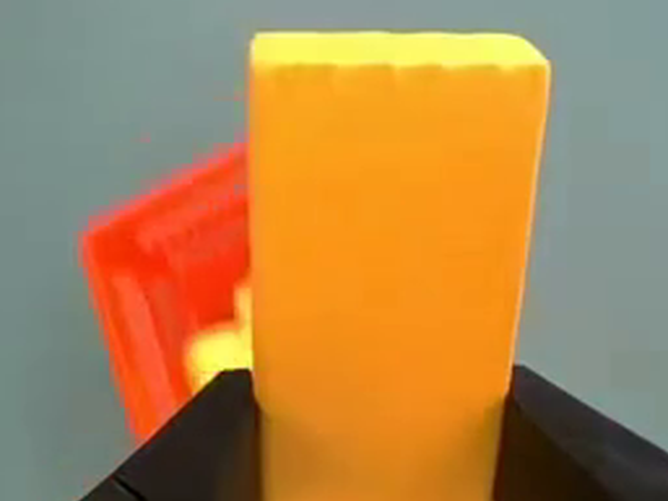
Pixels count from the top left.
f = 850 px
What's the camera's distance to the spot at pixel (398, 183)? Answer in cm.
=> roughly 8.7cm
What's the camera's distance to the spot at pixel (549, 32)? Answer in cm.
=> roughly 36.2cm
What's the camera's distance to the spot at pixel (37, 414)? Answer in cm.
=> roughly 39.4cm
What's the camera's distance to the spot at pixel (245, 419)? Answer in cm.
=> roughly 8.9cm
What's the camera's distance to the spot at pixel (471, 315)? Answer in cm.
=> roughly 9.3cm
